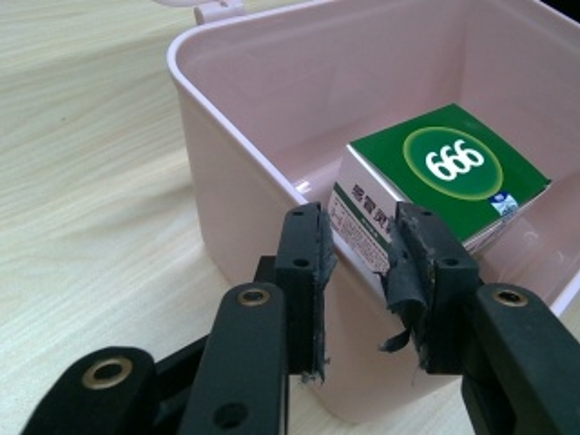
### Would pixel x=528, y=107 be more than 0.1 m from the camera in this shot? Reply YES or NO.
YES.

### Give me the depth of pixel x=347, y=419. No need to be exact. Reply in plain English.
0.19 m from the camera.

### Camera distance of pixel x=144, y=158? No need to be exact. Reply in plain English.
Close to 0.28 m.

### At what distance from the camera does pixel x=187, y=359 appear? No need to be exact. Reply in plain English.
Close to 0.07 m.

